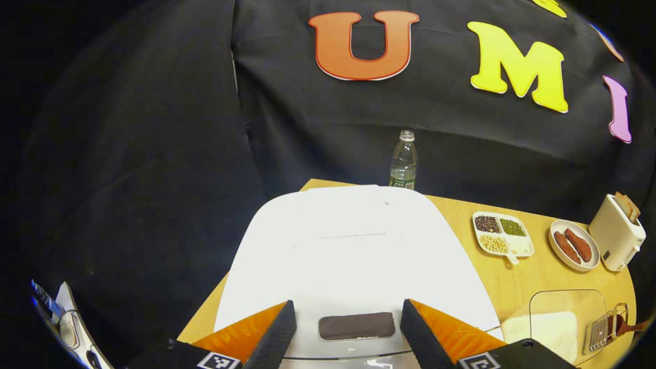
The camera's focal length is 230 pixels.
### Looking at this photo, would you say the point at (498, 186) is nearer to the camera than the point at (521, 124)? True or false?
false

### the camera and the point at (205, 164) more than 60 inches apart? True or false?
false

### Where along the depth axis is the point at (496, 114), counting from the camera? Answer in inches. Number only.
19.8

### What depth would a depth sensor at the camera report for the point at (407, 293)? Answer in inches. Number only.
5.7

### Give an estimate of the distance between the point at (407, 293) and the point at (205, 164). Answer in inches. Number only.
29.6

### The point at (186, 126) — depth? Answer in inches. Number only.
23.8

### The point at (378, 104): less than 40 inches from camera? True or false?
true

